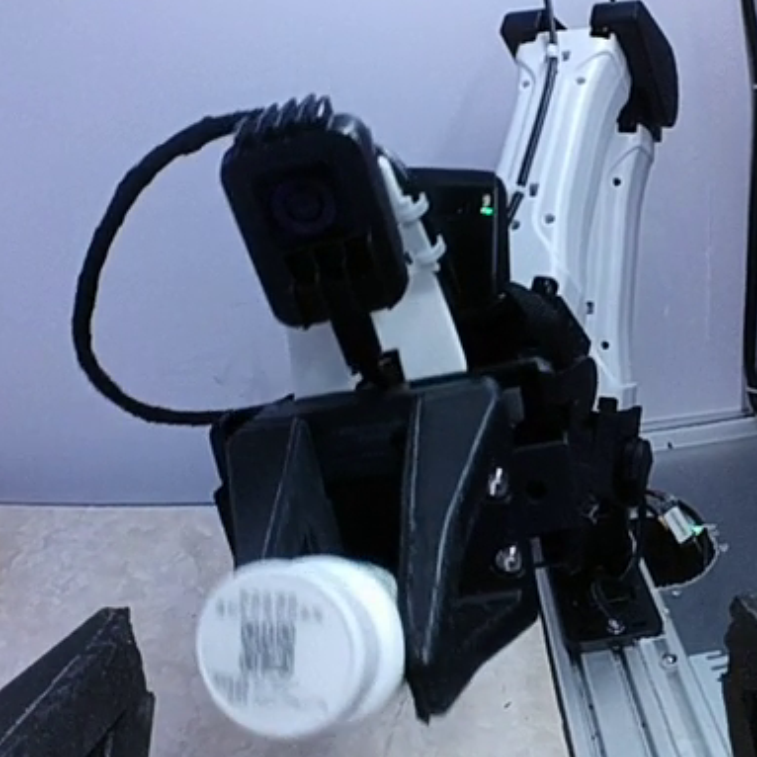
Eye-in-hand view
> how do i move the hand so it points straight at the white bottle at (x=301, y=639), left/right and up/down
1.8 cm left, 0.8 cm up.
